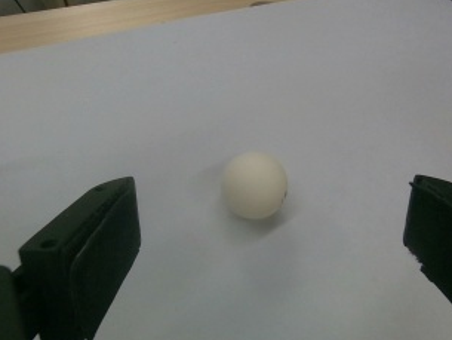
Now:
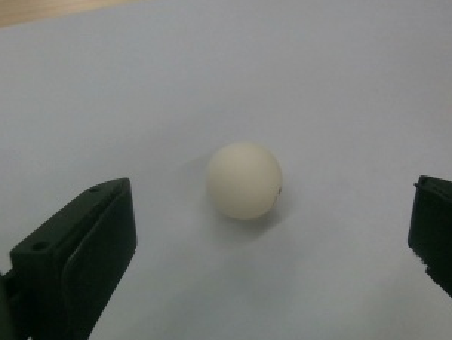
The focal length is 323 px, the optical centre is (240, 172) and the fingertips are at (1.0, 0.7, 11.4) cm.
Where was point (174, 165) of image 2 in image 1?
[187, 172]
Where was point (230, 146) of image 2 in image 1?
[242, 156]
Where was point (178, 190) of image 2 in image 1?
[192, 194]
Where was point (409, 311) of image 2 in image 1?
[404, 304]
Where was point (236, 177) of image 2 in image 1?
[247, 181]
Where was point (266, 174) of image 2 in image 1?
[273, 179]
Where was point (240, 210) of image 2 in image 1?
[251, 210]
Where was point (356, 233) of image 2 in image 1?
[354, 234]
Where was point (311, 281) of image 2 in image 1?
[313, 275]
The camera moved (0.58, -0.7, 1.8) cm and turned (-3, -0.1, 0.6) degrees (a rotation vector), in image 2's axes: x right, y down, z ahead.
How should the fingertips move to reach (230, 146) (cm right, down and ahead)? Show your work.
In image 1: (242, 156)
Lens distortion: small
Without the rotation = (242, 156) rotated by (3, 0.1, -0.6) degrees = (242, 139)
Disparity in x = 242 - 230 = 12 px
Pixels from centre = 242 - 240 = 2 px
Depth = (focal length * move right - pixels from centre * move ahead) / disparity = (323 * 0.58 - 2 * 1.8) / 12 = (187.34 - 3.6) / 12 = 183.74 / 12 = 15.3 cm
Right of the camera = (x - centre x) * depth / focal length = (230 - 240) * 15.3 / 323 = -0.5 cm
Down from the camera = (y - centre y) * depth / focal length = (146 - 172) * 15.3 / 323 = -1.2 cm
Offset = (right, down, depth) - fingertips = (-0.5, -1.2, 15.3) - (1.0, 0.7, 11.4) = (-1.5, -1.9, 3.9) cm
Would the fingertips close on that exact spot? no
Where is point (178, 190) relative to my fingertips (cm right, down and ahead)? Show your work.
In image 1: (192, 194)
Lens distortion: small
Without the rotation = (192, 194) rotated by (3, 0.1, -0.6) degrees = (193, 178)
Disparity in x = 193 - 178 = 15 px
Pixels from centre = 193 - 240 = -47 px
Depth = (focal length * move right - pixels from centre * move ahead) / disparity = (323 * 0.58 - (-47) * 1.8) / 15 = (187.34 - (-84.6)) / 15 = 271.94 / 15 = 18.1 cm
Right of the camera = (x - centre x) * depth / focal length = (178 - 240) * 18.1 / 323 = -3.5 cm
Down from the camera = (y - centre y) * depth / focal length = (190 - 172) * 18.1 / 323 = 1.0 cm
Offset = (right, down, depth) - fingertips = (-3.5, 1.0, 18.1) - (1.0, 0.7, 11.4) = (-4.5, 0.3, 6.7) cm
Would the fingertips close on that exact spot? no
